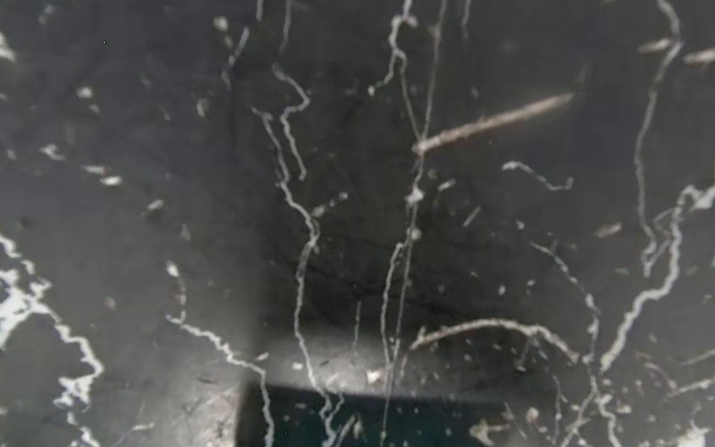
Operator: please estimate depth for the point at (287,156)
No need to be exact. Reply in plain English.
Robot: The distance between the lens and the point at (287,156) is 9 cm.
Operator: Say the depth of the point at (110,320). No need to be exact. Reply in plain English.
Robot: The scene depth at the point at (110,320) is 10 cm.
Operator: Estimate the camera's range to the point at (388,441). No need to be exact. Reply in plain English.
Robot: The point at (388,441) sits 10 cm from the camera.
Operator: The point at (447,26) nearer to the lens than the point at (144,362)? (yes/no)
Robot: yes
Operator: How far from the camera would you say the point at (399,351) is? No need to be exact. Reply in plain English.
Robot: The point at (399,351) is at a depth of 9 cm.
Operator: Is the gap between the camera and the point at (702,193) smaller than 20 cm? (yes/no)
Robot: yes
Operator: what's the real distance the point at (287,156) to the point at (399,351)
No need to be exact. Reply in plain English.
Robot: Straight-line distance, the point at (287,156) to the point at (399,351): 4 cm.
